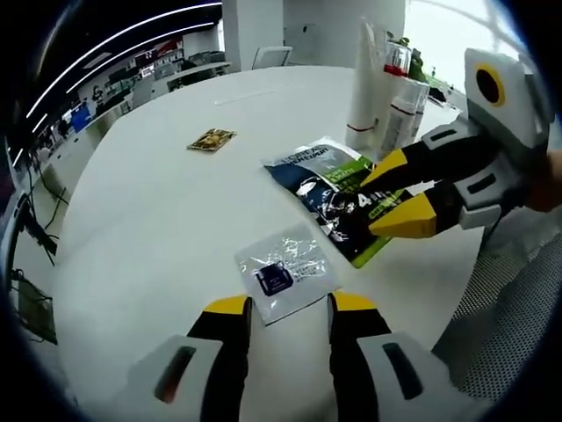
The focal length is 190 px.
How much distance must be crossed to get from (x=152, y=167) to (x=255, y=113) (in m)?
0.221

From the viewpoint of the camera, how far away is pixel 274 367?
0.090 meters

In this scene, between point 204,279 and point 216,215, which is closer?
point 204,279

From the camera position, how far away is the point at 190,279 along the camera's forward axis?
0.431 feet

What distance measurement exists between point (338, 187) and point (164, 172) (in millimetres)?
234

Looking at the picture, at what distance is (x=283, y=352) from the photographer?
0.321ft

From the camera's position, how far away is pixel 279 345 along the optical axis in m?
0.101

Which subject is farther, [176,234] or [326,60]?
[326,60]

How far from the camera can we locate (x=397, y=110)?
0.163m

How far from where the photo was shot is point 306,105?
361 millimetres

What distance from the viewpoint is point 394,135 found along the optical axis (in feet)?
0.609

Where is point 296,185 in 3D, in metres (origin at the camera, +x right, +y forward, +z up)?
(0.012, 0.190, 0.025)

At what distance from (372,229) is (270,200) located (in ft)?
0.333

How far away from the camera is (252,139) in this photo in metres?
0.265

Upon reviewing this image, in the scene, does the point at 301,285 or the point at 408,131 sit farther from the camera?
the point at 408,131

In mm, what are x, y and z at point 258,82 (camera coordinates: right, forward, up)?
(-97, 559, 469)

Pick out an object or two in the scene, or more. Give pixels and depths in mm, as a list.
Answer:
- white table (141, 220): 169 mm

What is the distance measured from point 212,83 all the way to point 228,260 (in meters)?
0.817
